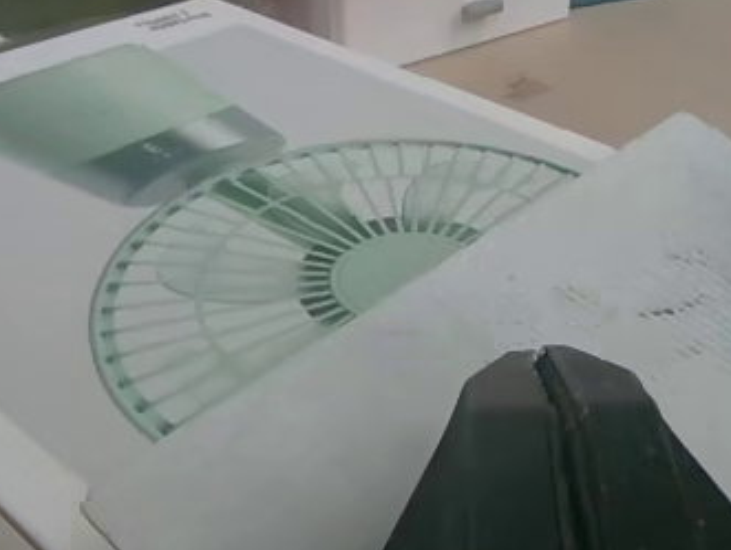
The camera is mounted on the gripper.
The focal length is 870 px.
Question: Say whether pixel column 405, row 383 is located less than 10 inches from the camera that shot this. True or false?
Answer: true

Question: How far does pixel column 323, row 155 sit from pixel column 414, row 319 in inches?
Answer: 3.0 inches

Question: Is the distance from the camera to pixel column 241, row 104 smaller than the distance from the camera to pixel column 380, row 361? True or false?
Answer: false

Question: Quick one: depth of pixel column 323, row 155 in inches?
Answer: 7.7 inches

